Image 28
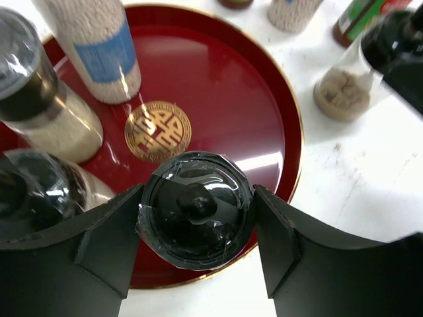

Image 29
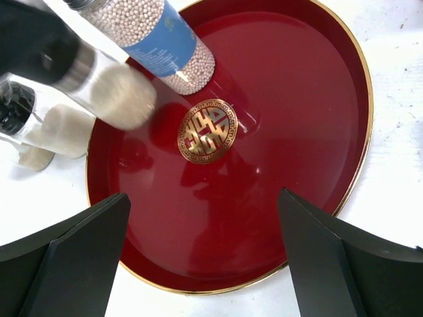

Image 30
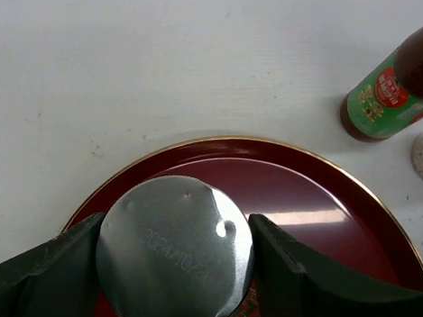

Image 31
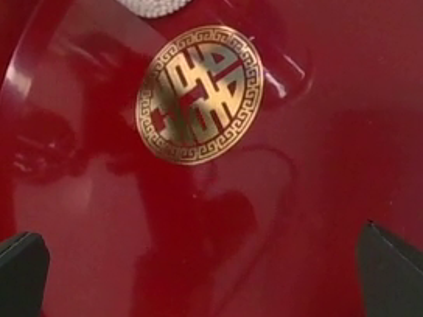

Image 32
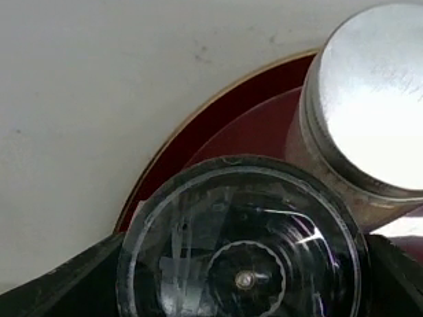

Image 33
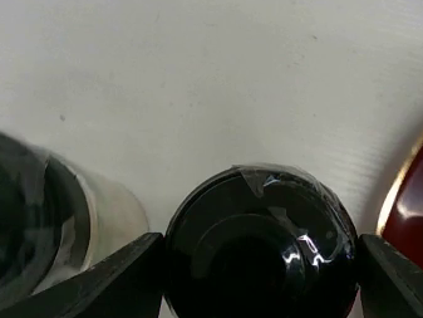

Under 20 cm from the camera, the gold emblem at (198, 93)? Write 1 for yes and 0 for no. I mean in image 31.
0
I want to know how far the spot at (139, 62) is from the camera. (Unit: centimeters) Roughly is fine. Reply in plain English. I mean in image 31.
The spot at (139, 62) sits about 32 cm away.
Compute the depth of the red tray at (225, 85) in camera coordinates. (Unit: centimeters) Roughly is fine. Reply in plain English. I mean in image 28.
Its depth is about 30 cm.
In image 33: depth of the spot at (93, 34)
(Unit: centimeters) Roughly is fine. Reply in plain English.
Its depth is about 29 cm.
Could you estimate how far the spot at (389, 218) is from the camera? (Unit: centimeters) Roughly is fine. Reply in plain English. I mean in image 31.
Maybe 23 cm.
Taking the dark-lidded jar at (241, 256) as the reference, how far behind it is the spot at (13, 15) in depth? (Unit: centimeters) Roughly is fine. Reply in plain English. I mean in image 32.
Just about 20 cm.
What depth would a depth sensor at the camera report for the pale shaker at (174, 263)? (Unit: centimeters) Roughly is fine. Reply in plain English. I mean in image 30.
Roughly 12 cm from the viewpoint.
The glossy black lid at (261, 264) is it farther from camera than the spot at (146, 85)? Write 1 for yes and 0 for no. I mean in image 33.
0
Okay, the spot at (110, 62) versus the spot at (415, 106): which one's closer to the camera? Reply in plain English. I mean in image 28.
The spot at (415, 106) is closest.
